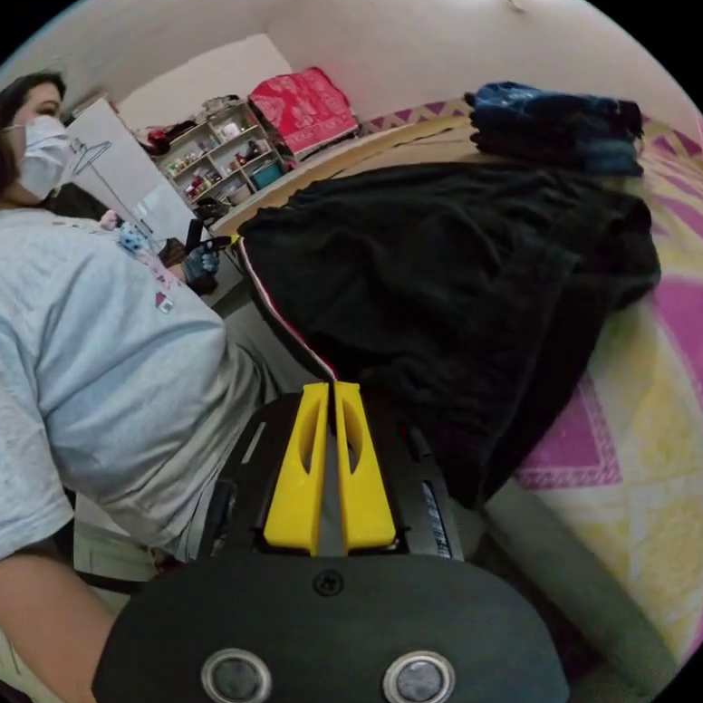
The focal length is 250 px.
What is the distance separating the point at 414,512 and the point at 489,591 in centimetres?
2.9

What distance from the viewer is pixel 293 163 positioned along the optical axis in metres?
2.356

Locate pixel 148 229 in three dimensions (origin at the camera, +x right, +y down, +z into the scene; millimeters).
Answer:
(-1857, -1226, 1802)

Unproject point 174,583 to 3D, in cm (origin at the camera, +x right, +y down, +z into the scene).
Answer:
(-3.7, 4.9, 3.1)

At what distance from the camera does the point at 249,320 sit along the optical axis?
60.2 centimetres

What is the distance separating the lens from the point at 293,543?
0.167 ft

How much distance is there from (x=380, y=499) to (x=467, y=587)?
33mm

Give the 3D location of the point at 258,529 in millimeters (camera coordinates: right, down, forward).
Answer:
(-24, 46, 53)

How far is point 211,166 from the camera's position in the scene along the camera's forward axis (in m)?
2.159

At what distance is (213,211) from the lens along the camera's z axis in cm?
209.3

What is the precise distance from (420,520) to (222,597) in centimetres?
5.2

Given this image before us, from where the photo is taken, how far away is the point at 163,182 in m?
1.705

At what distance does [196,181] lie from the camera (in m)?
2.163

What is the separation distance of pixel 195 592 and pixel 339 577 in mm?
32

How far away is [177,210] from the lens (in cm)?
189.2

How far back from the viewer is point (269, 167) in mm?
2440

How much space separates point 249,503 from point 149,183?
2890 mm

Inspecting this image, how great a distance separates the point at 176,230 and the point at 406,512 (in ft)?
9.230
